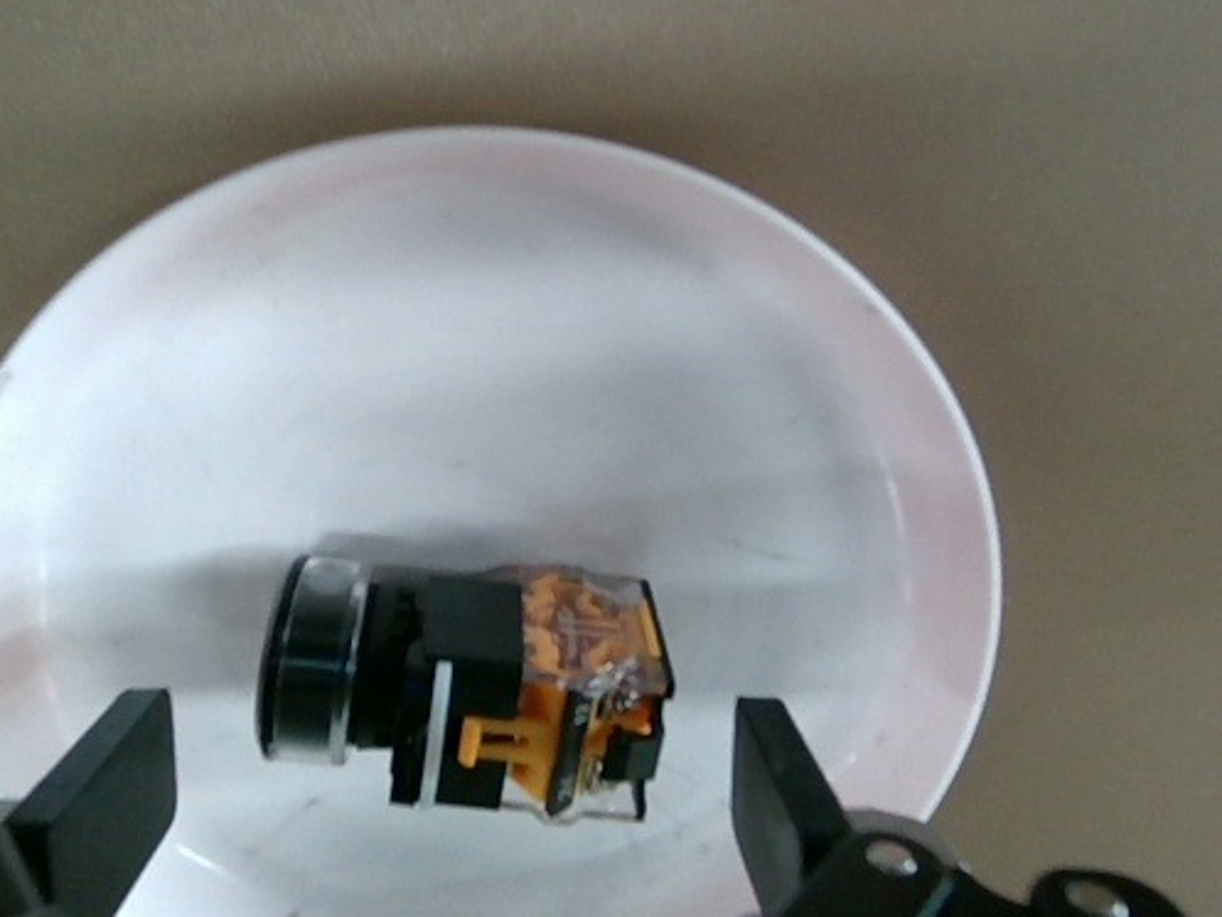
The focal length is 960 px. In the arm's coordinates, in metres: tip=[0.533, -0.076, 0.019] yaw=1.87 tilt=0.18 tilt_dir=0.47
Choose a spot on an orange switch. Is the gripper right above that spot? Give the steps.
Orange switch: pixel (470, 689)
Going straight down, the gripper lands at: (462, 719)
Gap right in the image ≈ 0.003 m
Gap up in the image ≈ 0.013 m
Image right, in the arm's axes = (cos(yaw), sin(yaw)) = (cos(1.87), sin(1.87)) = (-0.295, 0.956)
Image up, in the arm's axes = (-sin(yaw), cos(yaw)) = (-0.956, -0.295)
Move = gap right × image right + gap up × image up = 0.003 × (-0.295, 0.956) + 0.013 × (-0.956, -0.295) = (-0.013, -0.001) m
Target = tip + move = (0.533, -0.076) + (-0.013, -0.001) = (0.520, -0.077) m
Length of the move = √((-0.013)² + (-0.001)²) = 0.013 m
Lined up (within 0.02 m)? 0.013 < 0.02, so yes
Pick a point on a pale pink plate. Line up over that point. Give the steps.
Pale pink plate: pixel (470, 347)
Going straight down, the gripper lands at: (462, 719)
Gap right in the image ≈ 0.003 m
Gap up in the image ≈ 0.061 m
Image right, in the arm's axes = (cos(yaw), sin(yaw)) = (cos(1.87), sin(1.87)) = (-0.295, 0.956)
Image up, in the arm's axes = (-sin(yaw), cos(yaw)) = (-0.956, -0.295)
Move = gap right × image right + gap up × image up = 0.003 × (-0.295, 0.956) + 0.061 × (-0.956, -0.295) = (-0.059, -0.015) m
Target = tip + move = (0.533, -0.076) + (-0.059, -0.015) = (0.474, -0.091) m
Length of the move = √((-0.059)² + (-0.015)²) = 0.061 m
Already lined up (within 0.02 m)? 0.061 ≥ 0.02, so no
